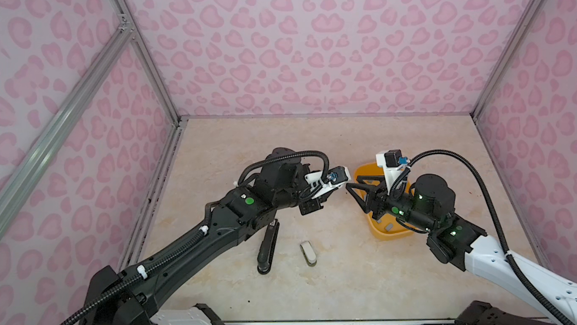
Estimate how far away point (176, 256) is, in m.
0.456
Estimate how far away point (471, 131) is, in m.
1.199
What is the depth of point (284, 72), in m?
1.123
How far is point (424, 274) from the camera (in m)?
0.854
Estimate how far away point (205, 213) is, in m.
0.517
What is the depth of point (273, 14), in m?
0.967
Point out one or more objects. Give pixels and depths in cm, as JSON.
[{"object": "black long stapler", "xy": [268, 244], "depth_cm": 86.8}, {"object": "aluminium frame left diagonal", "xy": [125, 32], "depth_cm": 91.5}]
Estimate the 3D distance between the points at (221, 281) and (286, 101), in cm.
66.6
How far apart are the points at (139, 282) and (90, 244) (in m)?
0.524
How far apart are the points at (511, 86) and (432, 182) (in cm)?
70.6
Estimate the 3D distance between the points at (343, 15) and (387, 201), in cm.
59.9
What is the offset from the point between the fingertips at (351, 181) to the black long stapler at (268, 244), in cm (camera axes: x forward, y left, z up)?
11.7, 21.5, -18.7
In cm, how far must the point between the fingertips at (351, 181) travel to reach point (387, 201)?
10.9
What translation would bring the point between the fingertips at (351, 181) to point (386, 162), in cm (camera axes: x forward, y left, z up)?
-8.9, -6.0, 5.3
